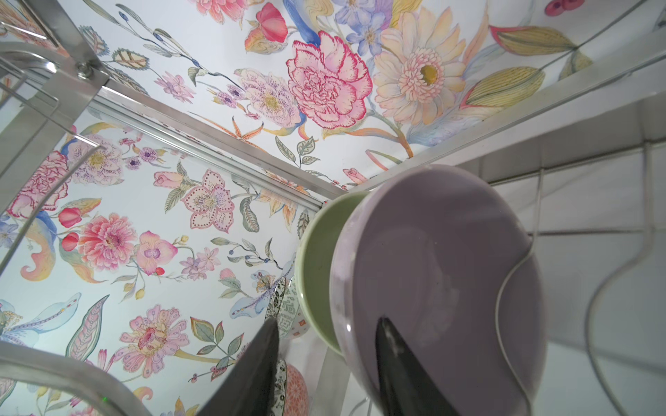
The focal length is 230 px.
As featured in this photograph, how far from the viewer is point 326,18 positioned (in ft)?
0.83

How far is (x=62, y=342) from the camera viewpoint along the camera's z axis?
1.728 feet

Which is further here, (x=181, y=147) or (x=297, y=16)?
(x=181, y=147)

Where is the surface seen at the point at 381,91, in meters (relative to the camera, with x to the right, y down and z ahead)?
(0.074, -0.130, 0.305)

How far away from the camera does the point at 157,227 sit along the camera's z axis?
0.63 meters

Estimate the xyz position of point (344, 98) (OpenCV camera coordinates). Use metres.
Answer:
(0.030, -0.135, 0.341)

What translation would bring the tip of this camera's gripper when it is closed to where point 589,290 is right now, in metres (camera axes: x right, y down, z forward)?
(0.148, -0.002, 0.034)

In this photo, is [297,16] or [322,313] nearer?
[322,313]

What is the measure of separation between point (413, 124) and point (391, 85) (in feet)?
0.22

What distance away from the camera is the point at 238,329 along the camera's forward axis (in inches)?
25.86

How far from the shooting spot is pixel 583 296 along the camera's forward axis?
0.13 metres

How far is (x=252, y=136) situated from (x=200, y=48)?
208 mm

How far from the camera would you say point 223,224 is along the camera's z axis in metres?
0.69

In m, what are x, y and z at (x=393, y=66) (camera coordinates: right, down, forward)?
(0.080, -0.142, 0.270)

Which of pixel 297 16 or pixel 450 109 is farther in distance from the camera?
pixel 450 109

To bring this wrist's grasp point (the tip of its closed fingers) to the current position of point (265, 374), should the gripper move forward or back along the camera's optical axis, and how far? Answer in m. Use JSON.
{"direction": "back", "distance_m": 0.018}

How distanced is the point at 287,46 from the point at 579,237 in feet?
1.08

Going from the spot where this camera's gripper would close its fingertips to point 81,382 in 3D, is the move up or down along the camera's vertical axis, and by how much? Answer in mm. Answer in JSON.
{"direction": "down", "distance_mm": 70}

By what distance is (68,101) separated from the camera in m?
0.18

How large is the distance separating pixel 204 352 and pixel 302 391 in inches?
17.57

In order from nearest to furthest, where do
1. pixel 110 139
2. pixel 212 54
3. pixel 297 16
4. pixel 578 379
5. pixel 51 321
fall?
1. pixel 578 379
2. pixel 297 16
3. pixel 212 54
4. pixel 51 321
5. pixel 110 139

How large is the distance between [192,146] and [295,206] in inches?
13.47

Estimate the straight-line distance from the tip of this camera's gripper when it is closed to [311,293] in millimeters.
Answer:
59

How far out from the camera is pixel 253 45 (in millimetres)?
316

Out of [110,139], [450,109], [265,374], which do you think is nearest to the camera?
[265,374]

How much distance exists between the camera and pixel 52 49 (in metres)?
0.17

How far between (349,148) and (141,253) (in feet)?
1.95
